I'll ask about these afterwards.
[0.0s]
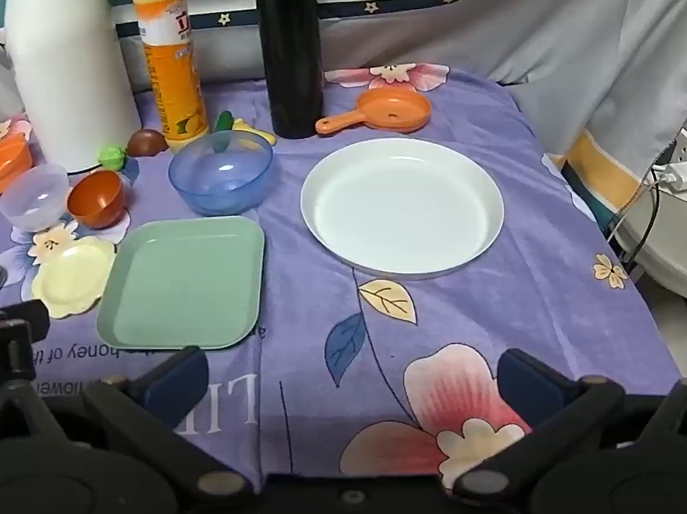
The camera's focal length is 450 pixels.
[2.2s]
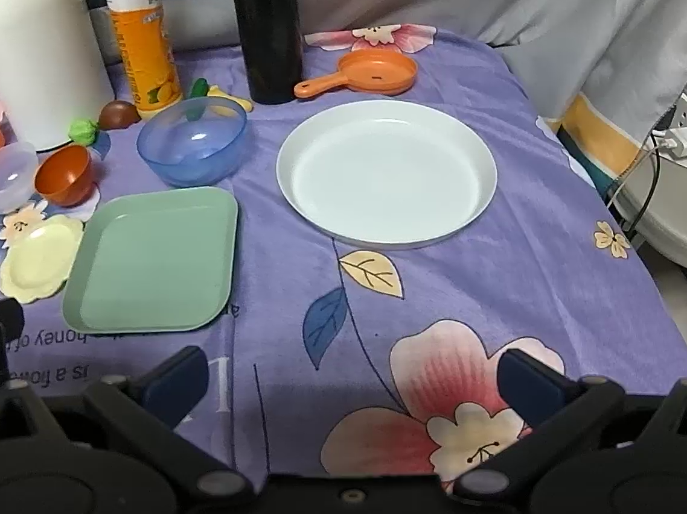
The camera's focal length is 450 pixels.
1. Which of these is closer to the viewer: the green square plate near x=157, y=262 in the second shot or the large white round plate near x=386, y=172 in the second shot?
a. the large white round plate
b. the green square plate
b. the green square plate
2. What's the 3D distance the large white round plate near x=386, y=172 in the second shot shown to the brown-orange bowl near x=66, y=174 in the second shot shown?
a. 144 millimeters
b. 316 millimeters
b. 316 millimeters
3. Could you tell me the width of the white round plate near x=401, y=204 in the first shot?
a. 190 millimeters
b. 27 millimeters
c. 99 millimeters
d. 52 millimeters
a. 190 millimeters
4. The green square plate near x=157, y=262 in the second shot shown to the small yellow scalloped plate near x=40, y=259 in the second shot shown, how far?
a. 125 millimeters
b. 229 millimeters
a. 125 millimeters
